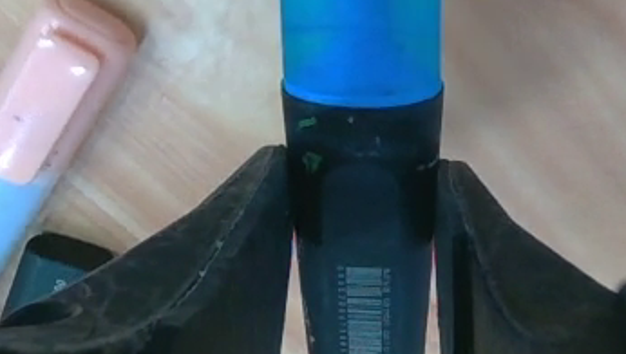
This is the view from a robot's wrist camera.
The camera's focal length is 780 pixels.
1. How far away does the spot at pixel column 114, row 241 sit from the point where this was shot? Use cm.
22.3 cm
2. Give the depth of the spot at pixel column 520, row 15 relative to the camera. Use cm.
18.3 cm
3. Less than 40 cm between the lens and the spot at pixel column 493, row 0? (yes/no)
yes
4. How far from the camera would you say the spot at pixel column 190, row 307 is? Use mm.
78 mm
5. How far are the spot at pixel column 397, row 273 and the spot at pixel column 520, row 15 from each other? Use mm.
114 mm
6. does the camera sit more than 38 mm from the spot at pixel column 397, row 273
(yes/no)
yes
